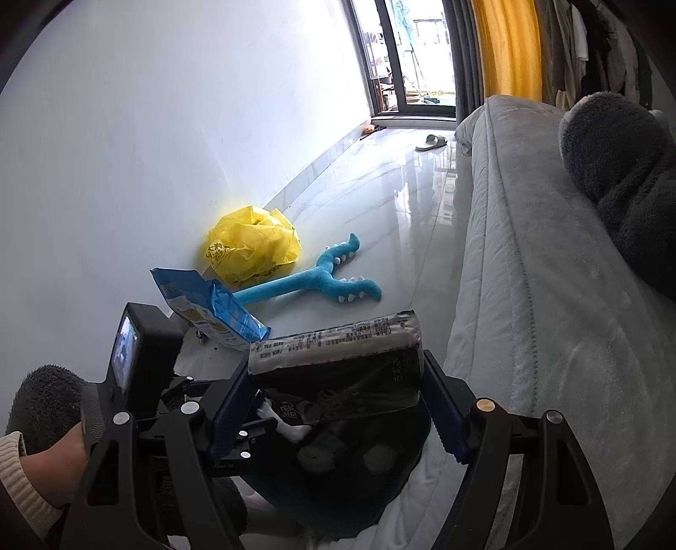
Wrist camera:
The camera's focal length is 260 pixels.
At what distance from the camera does point (487, 187) appear in millimeters?
=> 396mm.
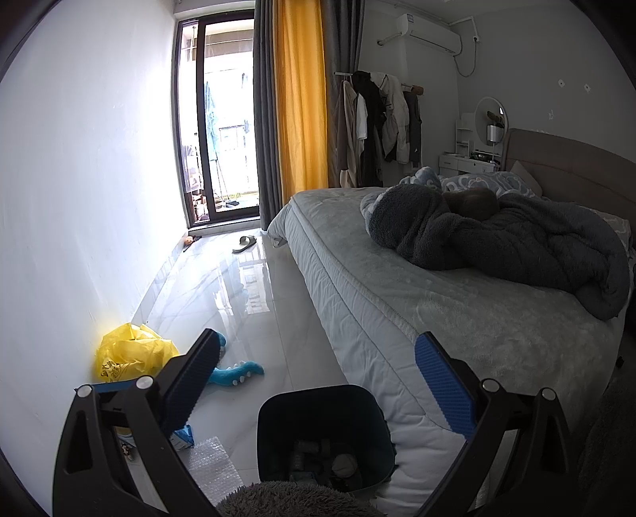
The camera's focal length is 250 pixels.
At what distance from the camera does point (256, 102) appear in millimeters?
=> 1569mm.
